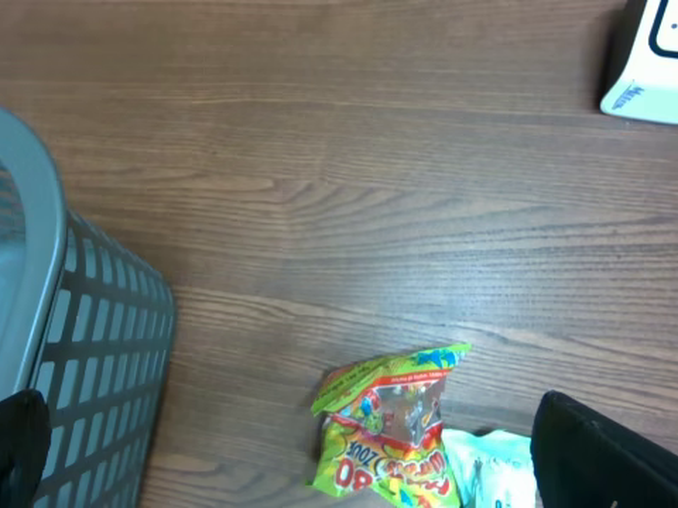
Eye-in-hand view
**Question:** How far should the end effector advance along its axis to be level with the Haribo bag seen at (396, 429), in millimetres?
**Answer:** 206 mm

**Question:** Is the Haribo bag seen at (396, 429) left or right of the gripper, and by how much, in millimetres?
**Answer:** Right: 93 mm

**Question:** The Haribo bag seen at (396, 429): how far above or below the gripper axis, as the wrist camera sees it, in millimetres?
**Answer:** Down: 225 mm

